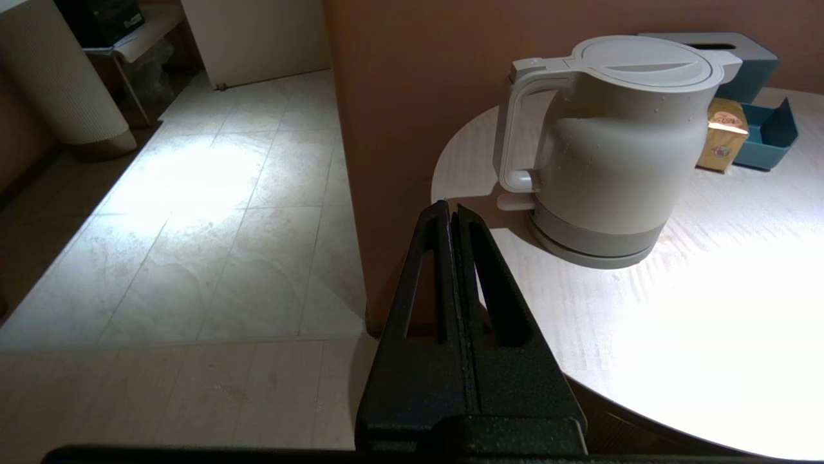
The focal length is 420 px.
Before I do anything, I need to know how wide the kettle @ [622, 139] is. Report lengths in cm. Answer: 17.4 cm
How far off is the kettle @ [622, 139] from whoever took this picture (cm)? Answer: 33.5 cm
